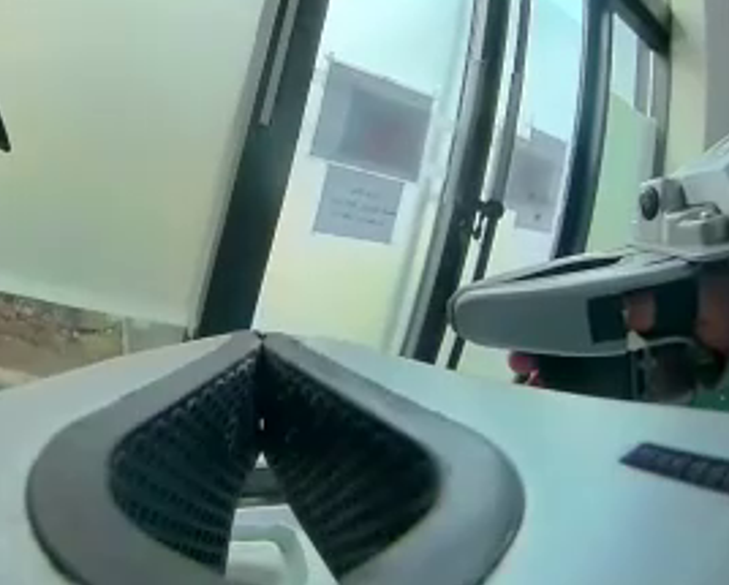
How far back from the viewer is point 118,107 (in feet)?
2.713

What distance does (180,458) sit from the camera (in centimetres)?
7.9

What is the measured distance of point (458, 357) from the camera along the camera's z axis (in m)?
1.737

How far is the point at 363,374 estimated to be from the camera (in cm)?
9.2

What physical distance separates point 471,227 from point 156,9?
131.2cm

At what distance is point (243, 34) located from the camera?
3.047ft

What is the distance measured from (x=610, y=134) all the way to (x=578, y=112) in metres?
0.308

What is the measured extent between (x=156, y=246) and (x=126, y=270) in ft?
0.348

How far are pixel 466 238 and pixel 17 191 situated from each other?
1469 mm

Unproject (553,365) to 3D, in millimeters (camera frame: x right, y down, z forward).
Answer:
(89, 38, 207)

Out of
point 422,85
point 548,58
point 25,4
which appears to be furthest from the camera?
point 548,58

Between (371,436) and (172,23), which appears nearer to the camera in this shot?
(371,436)

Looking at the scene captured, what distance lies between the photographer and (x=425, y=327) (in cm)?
161.3

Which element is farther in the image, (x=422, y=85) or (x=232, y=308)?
(x=422, y=85)

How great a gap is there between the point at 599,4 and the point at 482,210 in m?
1.378

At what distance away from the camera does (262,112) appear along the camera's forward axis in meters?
0.950

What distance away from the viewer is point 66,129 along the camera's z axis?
0.778 meters

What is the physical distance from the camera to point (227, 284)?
3.678 feet

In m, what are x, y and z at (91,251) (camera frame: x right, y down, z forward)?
(-0.696, -0.063, 0.929)

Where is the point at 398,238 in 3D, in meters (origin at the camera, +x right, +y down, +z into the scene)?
(0.118, -0.180, 1.442)

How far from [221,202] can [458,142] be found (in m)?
0.876

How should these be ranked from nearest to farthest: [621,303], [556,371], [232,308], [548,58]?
[621,303], [556,371], [232,308], [548,58]

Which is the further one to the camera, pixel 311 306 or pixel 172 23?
pixel 311 306
